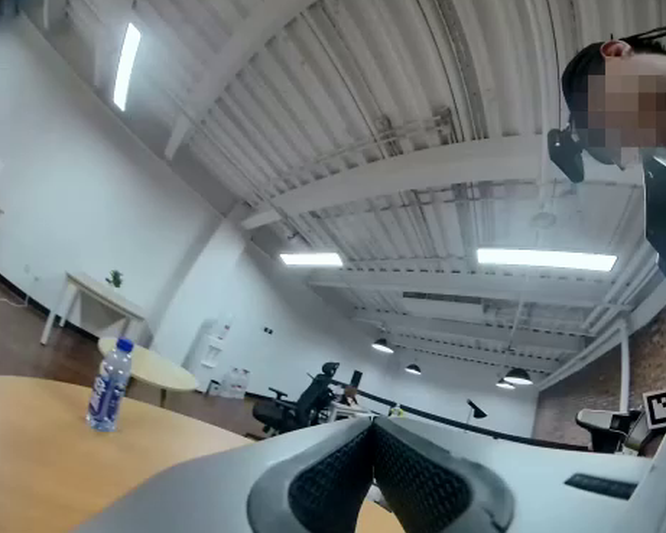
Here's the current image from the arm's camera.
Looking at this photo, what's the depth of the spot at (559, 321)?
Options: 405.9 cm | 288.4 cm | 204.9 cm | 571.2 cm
204.9 cm
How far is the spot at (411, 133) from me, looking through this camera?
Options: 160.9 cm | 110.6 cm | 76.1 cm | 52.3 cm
160.9 cm
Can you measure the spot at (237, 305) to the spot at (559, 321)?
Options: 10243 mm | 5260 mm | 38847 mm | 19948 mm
5260 mm
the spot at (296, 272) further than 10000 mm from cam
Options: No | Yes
No
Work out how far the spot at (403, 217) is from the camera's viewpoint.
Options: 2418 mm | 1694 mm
2418 mm
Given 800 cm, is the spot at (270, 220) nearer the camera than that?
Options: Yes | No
Yes
